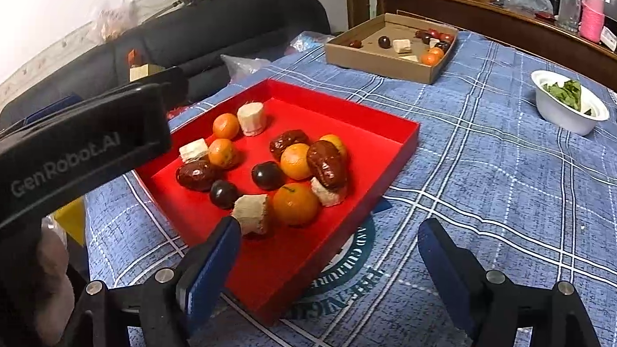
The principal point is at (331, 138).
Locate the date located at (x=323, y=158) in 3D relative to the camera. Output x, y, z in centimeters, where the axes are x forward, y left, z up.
(22.6, 0.4, -0.9)

